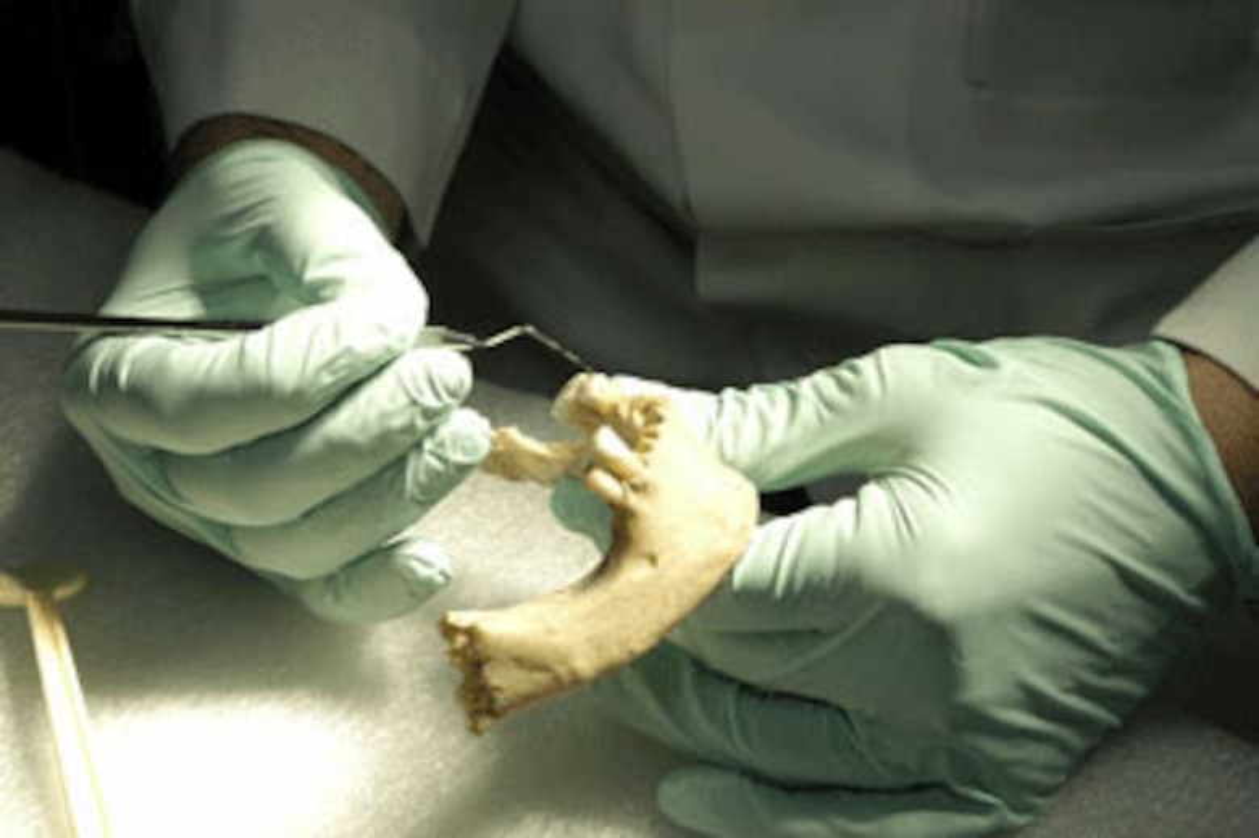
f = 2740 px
### Estimate the green latex glove @ (281, 389)'s real width, not how big it looks in the image. Report lengths in m. Reply in plain English.
That'd be about 0.092 meters.

